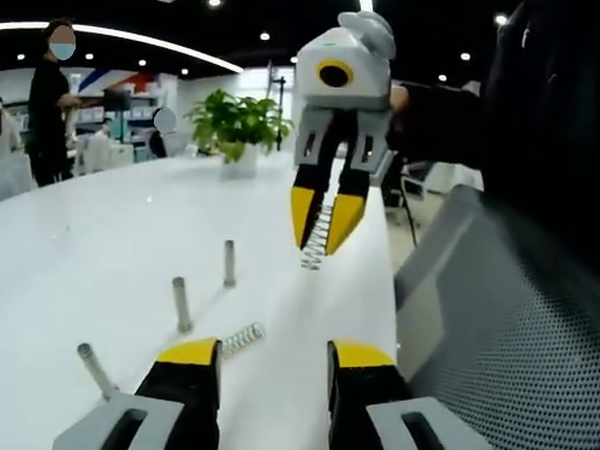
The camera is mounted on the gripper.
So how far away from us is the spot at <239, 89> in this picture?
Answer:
488cm.
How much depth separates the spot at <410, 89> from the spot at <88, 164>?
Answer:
168cm.
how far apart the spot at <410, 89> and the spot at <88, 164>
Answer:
292cm.
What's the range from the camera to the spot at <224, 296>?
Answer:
28cm.
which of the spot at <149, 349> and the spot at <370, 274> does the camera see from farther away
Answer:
The spot at <370, 274>.
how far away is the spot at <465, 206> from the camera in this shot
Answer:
27cm.
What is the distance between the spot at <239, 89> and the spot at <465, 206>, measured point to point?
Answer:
567cm.
